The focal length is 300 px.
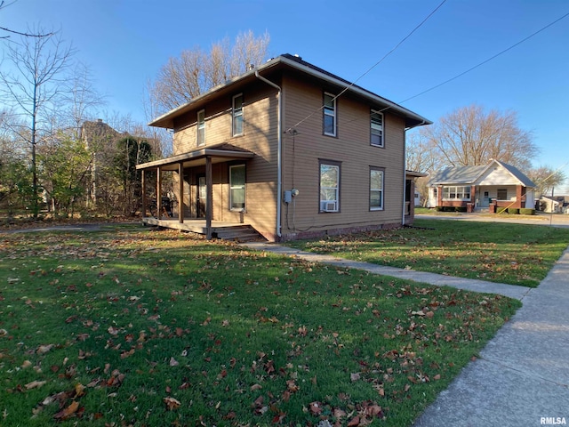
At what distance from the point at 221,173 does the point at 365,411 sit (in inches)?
435

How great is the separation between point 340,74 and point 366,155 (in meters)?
3.38

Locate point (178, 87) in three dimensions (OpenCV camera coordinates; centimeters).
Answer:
(-799, -946, 2280)

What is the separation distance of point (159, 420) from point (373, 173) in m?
12.6

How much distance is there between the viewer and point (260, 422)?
80.1 inches

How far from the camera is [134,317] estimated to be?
12.0 ft

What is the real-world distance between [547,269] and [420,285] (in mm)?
3677

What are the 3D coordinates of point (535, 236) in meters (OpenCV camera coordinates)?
(10.58, 0.95, 12.77)

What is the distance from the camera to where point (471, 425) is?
2.04 metres

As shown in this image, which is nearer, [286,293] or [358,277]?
[286,293]

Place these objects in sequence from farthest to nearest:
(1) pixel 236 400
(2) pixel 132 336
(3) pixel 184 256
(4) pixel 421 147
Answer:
(4) pixel 421 147, (3) pixel 184 256, (2) pixel 132 336, (1) pixel 236 400

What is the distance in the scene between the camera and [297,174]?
10031mm

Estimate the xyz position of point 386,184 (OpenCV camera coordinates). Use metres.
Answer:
(4.68, -1.33, 13.93)

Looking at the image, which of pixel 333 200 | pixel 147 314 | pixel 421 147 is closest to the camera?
pixel 147 314

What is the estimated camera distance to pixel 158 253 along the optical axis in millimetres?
7324

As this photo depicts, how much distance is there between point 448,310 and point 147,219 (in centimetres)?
1186

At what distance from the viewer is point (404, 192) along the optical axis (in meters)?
15.1

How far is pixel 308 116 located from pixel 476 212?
30.8m

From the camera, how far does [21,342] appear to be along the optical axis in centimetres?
298

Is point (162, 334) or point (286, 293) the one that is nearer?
point (162, 334)

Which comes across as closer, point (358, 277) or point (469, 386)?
point (469, 386)

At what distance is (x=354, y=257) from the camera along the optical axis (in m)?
7.56

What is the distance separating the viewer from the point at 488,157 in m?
46.0
